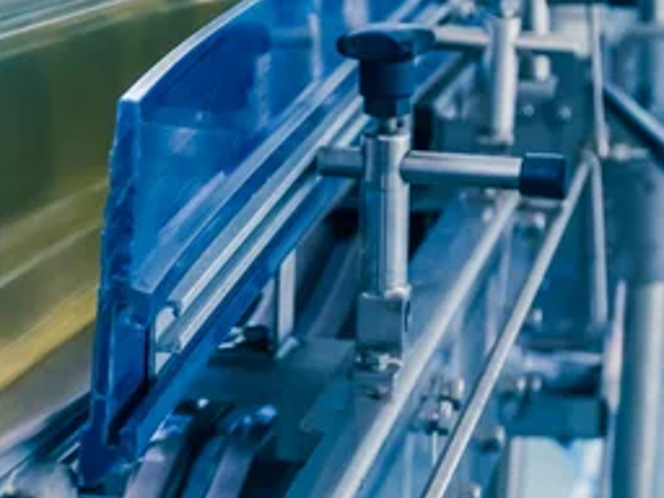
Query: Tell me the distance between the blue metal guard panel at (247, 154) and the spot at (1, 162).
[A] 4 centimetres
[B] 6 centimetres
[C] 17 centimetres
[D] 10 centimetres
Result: C
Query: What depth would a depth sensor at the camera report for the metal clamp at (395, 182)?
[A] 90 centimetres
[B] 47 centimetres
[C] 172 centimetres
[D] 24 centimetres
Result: C
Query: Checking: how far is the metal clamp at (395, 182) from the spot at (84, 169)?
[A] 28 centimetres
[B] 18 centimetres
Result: B
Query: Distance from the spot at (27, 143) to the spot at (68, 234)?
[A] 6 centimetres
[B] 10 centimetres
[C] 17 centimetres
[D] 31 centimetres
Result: A
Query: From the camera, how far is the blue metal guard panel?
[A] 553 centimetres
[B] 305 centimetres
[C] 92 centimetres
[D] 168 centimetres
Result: D
